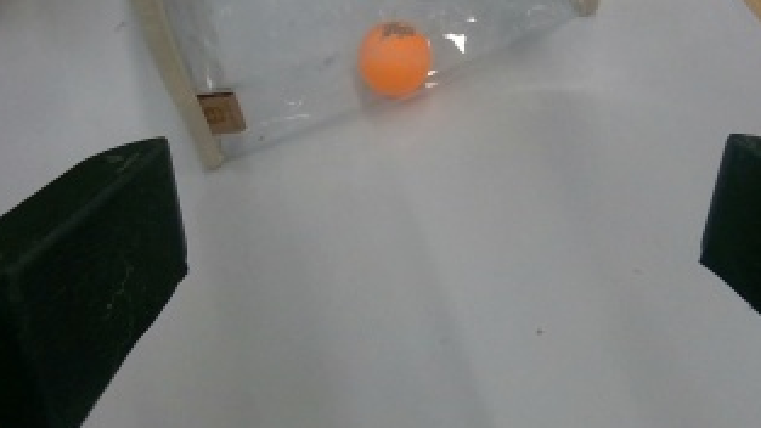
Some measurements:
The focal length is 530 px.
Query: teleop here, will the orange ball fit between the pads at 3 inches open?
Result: yes
